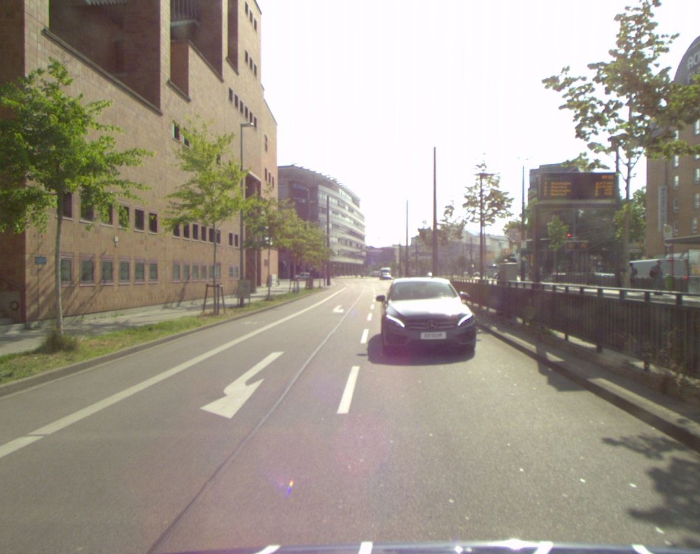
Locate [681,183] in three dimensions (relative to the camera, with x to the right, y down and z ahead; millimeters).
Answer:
(39603, -11147, 62062)

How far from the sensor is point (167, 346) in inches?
532

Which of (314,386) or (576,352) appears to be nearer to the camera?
(314,386)

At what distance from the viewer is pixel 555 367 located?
8178mm

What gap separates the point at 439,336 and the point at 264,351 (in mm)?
3942

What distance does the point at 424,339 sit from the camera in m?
10.6

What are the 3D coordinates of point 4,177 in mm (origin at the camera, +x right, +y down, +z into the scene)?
(-6151, -1758, 9658)

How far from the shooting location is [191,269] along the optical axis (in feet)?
85.2

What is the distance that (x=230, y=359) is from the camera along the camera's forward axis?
10997 mm

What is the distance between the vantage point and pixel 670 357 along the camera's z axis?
572cm

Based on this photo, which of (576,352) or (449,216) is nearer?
(576,352)

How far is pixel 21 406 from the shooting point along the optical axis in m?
7.69

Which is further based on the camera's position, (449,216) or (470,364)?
(449,216)

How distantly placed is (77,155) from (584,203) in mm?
10121

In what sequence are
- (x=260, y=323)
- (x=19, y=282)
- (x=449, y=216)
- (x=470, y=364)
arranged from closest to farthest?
(x=470, y=364)
(x=19, y=282)
(x=260, y=323)
(x=449, y=216)

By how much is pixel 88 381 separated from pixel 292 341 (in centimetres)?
517

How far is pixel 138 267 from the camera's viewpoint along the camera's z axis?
21119mm

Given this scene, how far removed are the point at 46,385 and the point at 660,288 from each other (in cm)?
2725

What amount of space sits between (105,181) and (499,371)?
852 cm

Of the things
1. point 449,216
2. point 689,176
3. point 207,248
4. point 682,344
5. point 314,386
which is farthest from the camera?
point 689,176

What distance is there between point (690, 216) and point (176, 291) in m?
59.9

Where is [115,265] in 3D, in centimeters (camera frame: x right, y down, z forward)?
(-822, -39, 1886)

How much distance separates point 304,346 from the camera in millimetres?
12508
